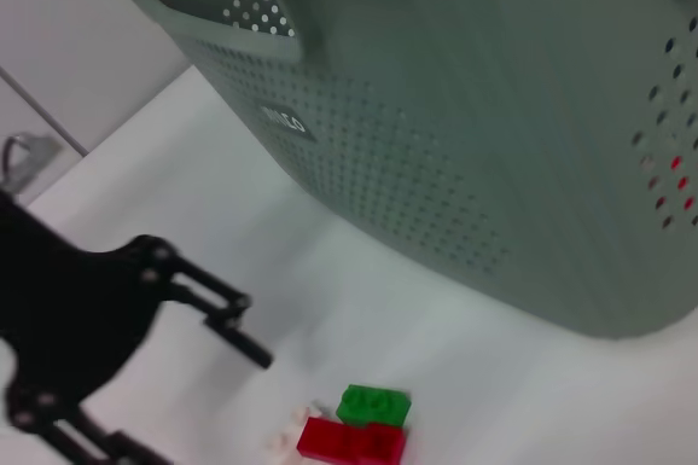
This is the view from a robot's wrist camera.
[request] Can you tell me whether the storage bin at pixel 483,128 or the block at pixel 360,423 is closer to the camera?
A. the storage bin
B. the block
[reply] A. the storage bin
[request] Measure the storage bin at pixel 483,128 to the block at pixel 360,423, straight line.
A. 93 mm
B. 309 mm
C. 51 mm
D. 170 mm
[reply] D. 170 mm
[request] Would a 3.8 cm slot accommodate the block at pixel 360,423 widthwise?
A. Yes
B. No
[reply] A. Yes
